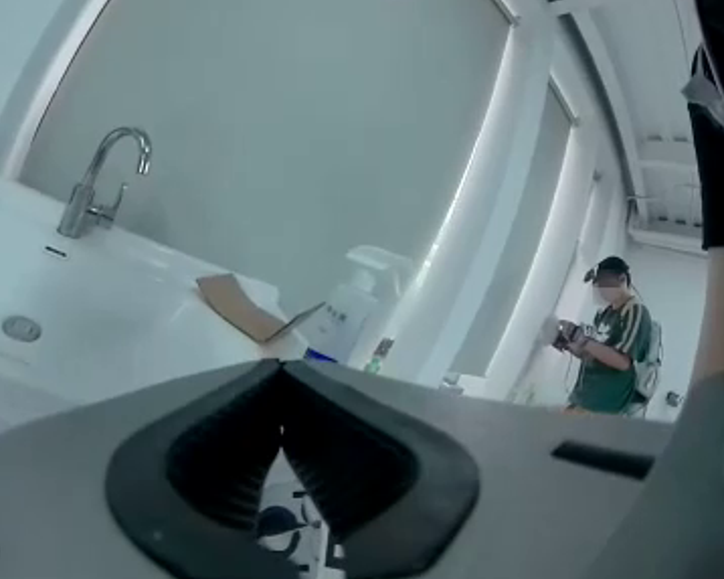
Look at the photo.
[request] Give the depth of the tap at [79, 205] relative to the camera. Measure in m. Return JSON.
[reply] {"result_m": 0.41}
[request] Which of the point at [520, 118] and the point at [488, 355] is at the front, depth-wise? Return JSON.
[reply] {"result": "point at [520, 118]"}
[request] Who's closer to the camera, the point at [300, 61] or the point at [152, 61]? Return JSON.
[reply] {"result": "point at [152, 61]"}
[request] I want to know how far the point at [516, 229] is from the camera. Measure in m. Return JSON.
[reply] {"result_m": 1.88}
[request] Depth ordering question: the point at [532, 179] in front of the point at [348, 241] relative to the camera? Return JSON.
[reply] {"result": false}
